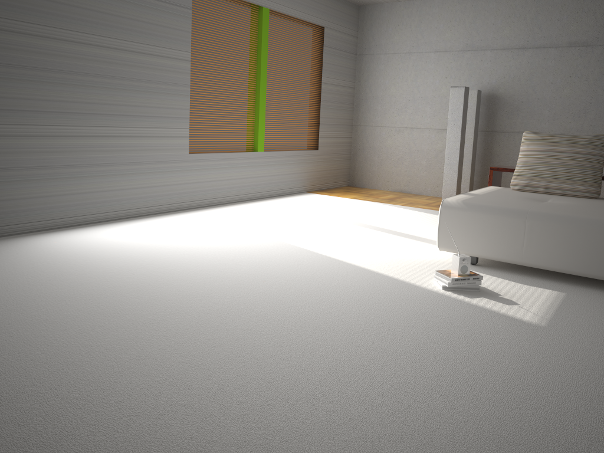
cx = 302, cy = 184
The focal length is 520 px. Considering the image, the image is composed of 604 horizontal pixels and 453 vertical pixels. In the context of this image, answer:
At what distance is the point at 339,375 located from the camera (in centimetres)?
229

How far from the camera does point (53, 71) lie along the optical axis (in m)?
4.68

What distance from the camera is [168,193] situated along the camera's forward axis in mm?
5938

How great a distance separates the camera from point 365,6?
8944 mm

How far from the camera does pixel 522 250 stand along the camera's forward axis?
3.97m

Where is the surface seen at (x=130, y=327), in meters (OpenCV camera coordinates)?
(-0.89, 0.74, 2.70)

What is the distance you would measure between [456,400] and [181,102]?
4.69 meters

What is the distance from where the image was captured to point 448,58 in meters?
8.19

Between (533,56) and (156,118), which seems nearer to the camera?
(156,118)

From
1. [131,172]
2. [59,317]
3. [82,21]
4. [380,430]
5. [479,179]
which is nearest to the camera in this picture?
[380,430]

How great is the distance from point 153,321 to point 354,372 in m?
1.14

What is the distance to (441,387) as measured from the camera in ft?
7.30

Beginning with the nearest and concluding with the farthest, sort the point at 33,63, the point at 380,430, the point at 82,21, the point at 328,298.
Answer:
the point at 380,430
the point at 328,298
the point at 33,63
the point at 82,21

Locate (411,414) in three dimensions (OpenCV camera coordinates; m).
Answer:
(0.42, 0.88, 2.01)

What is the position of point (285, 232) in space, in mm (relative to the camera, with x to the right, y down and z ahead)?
(-162, 473, 5214)

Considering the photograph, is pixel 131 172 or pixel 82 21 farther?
pixel 131 172

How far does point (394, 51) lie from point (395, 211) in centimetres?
322

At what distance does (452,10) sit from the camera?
8.10m

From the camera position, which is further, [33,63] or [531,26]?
[531,26]

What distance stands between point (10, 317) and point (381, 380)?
1962mm

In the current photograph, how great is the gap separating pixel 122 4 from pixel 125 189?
1860 mm

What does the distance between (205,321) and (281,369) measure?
67cm

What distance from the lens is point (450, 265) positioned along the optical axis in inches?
167
